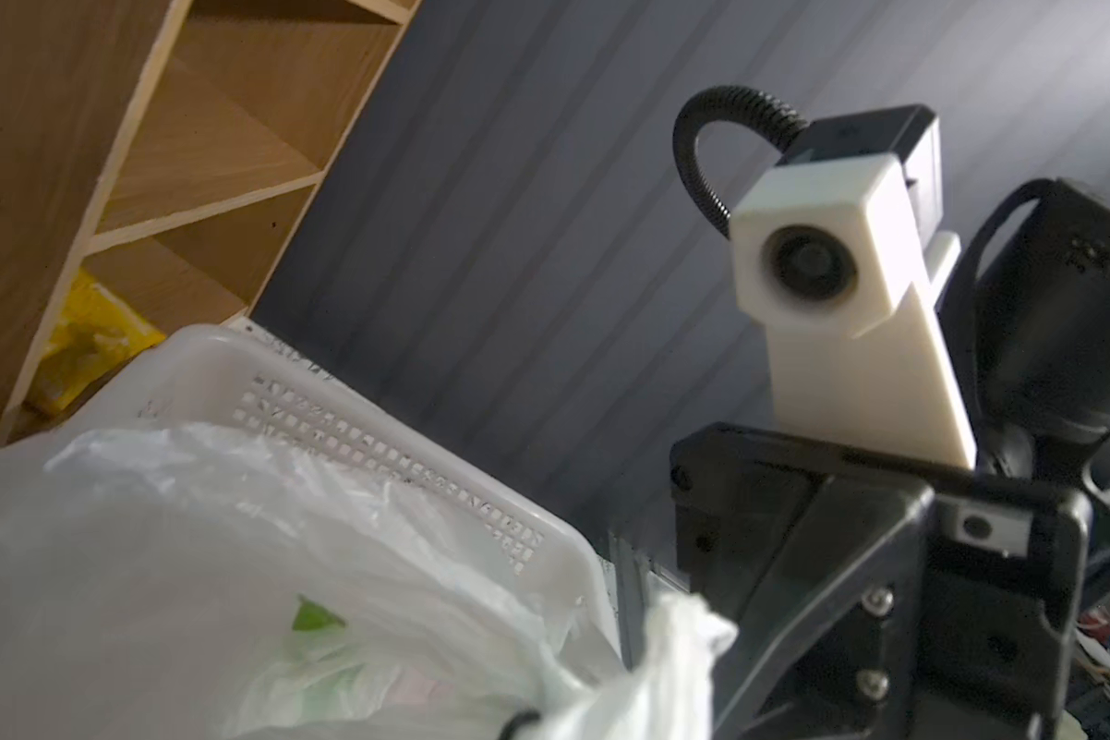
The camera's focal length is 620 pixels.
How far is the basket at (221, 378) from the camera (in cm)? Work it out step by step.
Actual span ≈ 34.8 cm
Opposite edges: (124, 367), (598, 558)
Apparent span = sqrt((598 - 124)^2 + (558 - 367)^2) = 511 px
Depth = focal length * actual span / apparent span = 620 * 34.8 / 511 = 42.2 cm
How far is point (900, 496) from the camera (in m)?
0.146
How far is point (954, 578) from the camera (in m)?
0.151
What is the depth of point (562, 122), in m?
0.603
